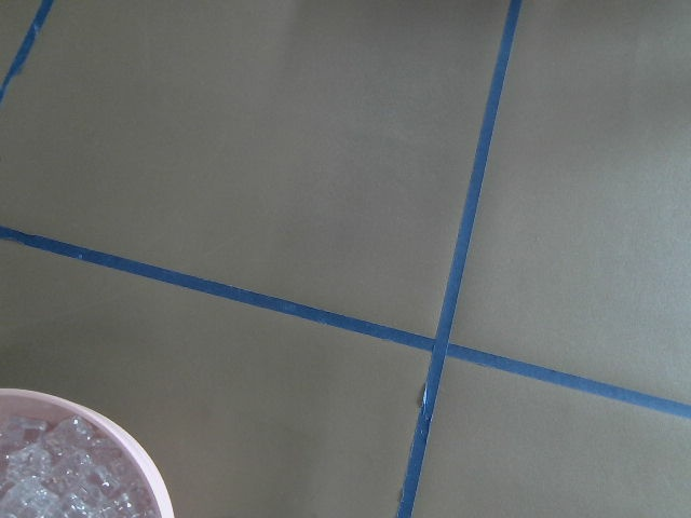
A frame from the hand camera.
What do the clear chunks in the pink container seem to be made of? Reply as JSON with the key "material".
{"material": "ice or a clear, glassy material"}
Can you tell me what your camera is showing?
A grey-brown surface crossed by blue lines, with part of a round pink container holding clear, glassy chunks in the bottom left corner.
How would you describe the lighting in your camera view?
Dim and fairly even
Tell me which of the ice at pixel <54, 475> and the surface at <580, 195> sits nearer to the lens.
the ice at pixel <54, 475>
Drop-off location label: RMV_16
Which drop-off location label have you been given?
RMV_16
